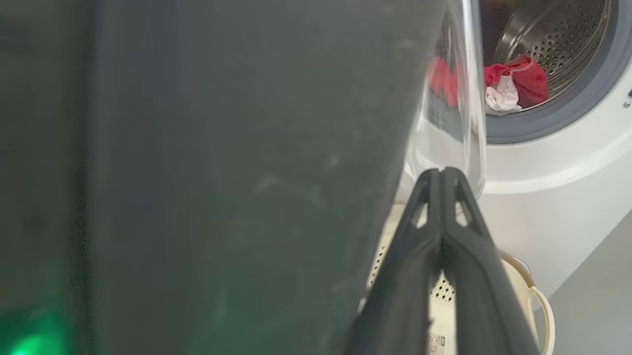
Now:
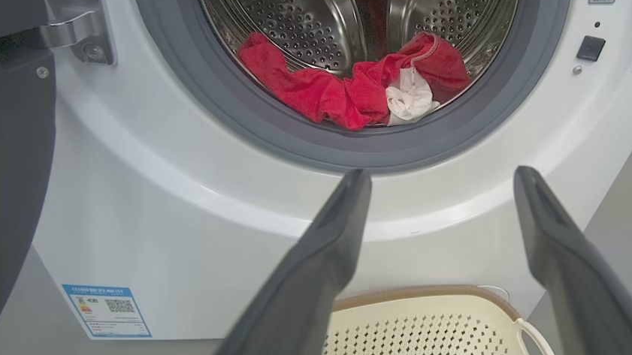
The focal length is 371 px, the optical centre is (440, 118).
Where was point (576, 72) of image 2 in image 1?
[626, 105]
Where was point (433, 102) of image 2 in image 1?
[517, 105]
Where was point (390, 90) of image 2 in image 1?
[489, 89]
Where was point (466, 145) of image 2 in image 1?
[531, 137]
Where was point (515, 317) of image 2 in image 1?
[530, 285]
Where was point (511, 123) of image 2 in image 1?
[568, 131]
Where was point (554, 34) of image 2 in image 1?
[615, 74]
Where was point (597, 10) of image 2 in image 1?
out of view
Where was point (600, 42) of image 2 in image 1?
out of view
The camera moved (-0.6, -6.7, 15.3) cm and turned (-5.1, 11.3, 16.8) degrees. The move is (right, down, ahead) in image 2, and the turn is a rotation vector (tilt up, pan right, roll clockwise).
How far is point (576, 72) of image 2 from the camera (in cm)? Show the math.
Same point in image 1: (626, 105)
Lens distortion: small
With the camera's turn undone = (626, 105) rotated by (5.1, -11.3, -16.8) degrees = (529, 34)
Disparity in x = 529 - 576 = -47 px
Pixels from centre = 529 - 440 = 89 px
Depth = (focal length × move right - pixels from centre × move ahead) / disparity = (371 × (-0.6) - 89 × 15.3) / (-47) = (-222.6 - 1361.7) / (-47) = -1584.3 / (-47) = 33.7 cm
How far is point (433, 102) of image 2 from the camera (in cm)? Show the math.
Same point in image 1: (517, 105)
Lens distortion: small
With the camera's turn undone = (517, 105) rotated by (5.1, -11.3, -16.8) degrees = (432, 62)
Disparity in y = 62 - 102 = -40 px
Pixels from centre = 62 - 118 = -56 px
Depth = (focal length × move down - pixels from centre × move ahead) / disparity = (371 × (-6.7) - (-56) × 15.3) / (-40) = (-2485.7 - (-856.8)) / (-40) = -1628.9 / (-40) = 40.7 cm
